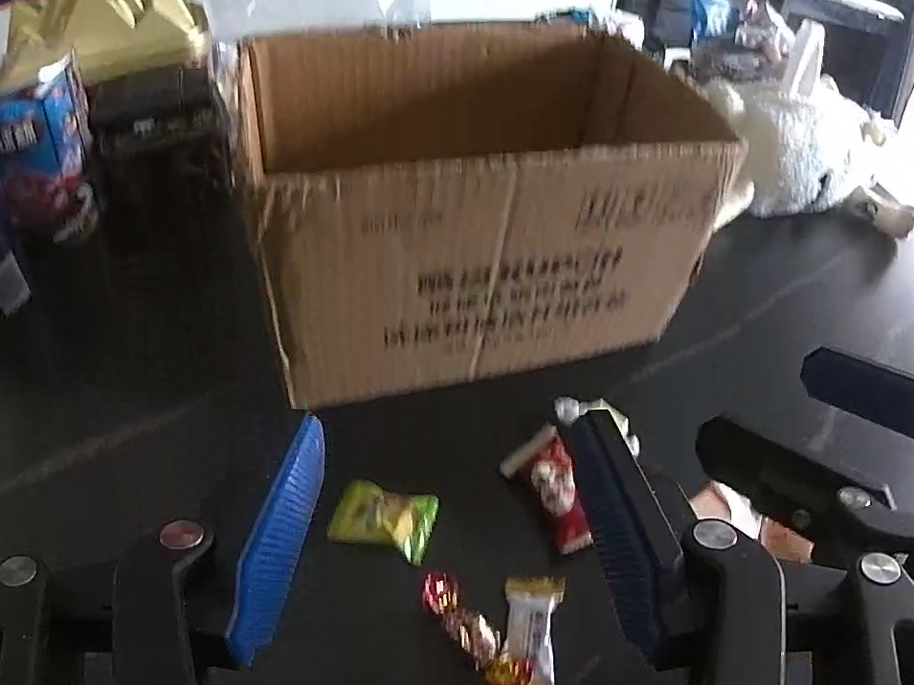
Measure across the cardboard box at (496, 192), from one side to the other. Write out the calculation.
Physical size ≈ 20.4 cm
Opposite edges: (467, 25), (527, 367)
Apparent size = sqrt((527 - 467)^2 + (367 - 25)^2) = 347 px
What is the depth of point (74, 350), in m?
0.32
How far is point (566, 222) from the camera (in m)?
0.25
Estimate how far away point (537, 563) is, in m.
0.25
